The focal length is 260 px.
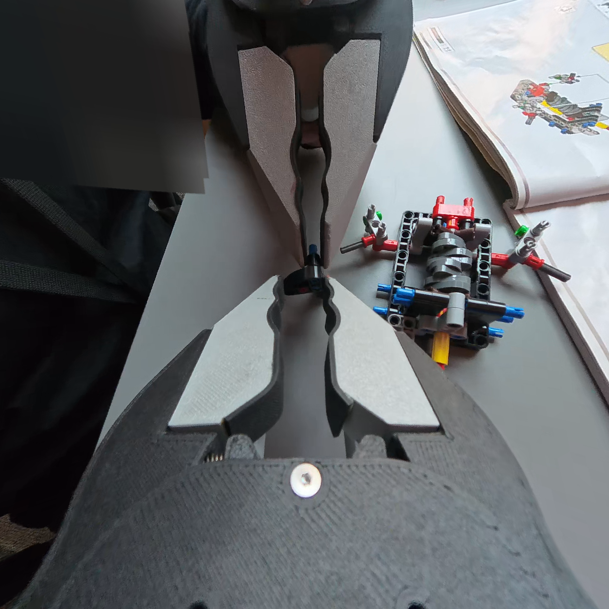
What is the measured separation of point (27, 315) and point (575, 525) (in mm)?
312

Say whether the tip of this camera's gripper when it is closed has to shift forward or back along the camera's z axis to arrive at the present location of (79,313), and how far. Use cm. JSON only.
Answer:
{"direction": "forward", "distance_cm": 3.1}

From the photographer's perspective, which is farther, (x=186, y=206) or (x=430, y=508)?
(x=186, y=206)

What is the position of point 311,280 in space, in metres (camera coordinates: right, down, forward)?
(0.004, -0.013, 0.138)

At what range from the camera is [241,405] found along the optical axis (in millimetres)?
68

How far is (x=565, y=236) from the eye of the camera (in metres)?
0.162

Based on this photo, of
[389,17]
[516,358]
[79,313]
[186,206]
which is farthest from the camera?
[186,206]

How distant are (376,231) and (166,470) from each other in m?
0.160

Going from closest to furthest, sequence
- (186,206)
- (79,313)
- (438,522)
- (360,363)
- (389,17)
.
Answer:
(438,522) < (360,363) < (389,17) < (79,313) < (186,206)

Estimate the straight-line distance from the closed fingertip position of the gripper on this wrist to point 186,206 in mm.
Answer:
147

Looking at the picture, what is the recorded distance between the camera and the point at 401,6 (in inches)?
4.30

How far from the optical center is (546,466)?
12.4 cm

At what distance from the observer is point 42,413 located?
6.73 inches

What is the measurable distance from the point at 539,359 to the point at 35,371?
306 mm

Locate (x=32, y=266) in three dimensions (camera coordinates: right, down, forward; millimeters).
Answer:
(-168, -24, 158)

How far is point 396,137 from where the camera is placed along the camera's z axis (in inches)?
8.70

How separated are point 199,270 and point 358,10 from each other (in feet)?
0.558

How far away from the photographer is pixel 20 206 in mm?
155

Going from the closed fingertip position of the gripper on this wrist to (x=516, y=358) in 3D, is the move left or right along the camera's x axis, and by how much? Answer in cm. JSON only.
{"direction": "right", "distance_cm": 12.0}

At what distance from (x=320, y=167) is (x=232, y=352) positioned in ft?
0.640

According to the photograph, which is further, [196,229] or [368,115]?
[196,229]

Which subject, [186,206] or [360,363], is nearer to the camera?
[360,363]

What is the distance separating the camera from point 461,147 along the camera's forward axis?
0.207 meters

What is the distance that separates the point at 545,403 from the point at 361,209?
0.535 feet

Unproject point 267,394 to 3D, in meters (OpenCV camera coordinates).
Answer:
(-0.010, 0.025, 0.071)

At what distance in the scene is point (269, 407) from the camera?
0.071 m

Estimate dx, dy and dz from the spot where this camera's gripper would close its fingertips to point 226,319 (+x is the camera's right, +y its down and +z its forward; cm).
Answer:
(-3.0, 2.0, -5.2)
